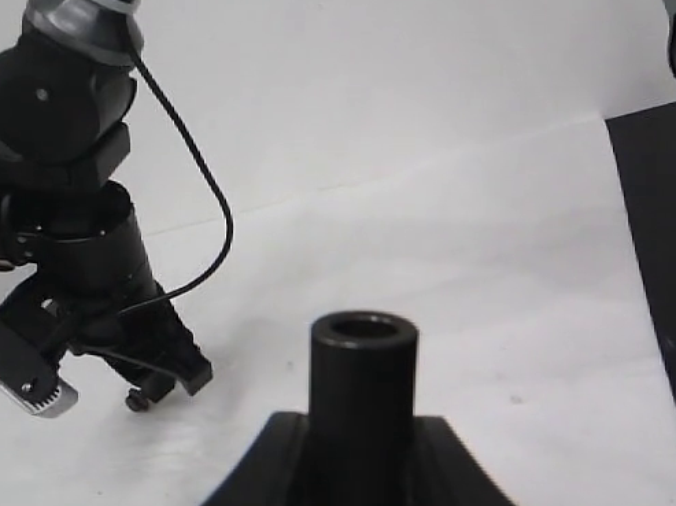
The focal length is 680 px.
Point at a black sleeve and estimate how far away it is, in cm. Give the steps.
Position in the image: (365, 402)
Edge pixels: (307, 421), (415, 428)
Apparent size = √((415 − 307)² + (428 − 421)²) = 108 px
Physical size ≈ 1.8 cm
Depth = focal length × physical size ÷ apparent size = 680 × 1.8 ÷ 108 = 11.3 cm
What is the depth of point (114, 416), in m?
0.539
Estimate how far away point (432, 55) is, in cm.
62.3
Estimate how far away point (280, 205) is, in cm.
75.2
